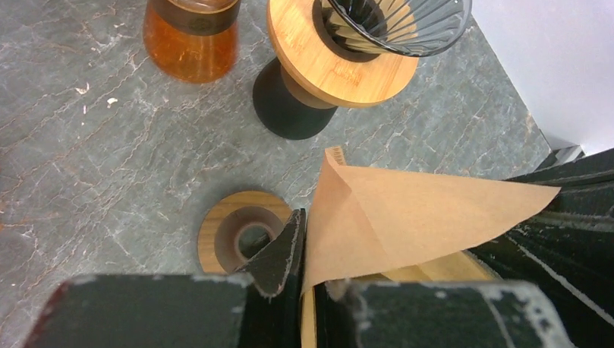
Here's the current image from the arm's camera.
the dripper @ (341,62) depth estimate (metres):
0.225
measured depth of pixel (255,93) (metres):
0.341
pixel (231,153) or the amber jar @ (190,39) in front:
amber jar @ (190,39)
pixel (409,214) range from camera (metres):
0.095
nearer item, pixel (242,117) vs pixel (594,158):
pixel (594,158)
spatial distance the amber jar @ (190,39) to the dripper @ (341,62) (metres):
0.130
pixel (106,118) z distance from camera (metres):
0.298
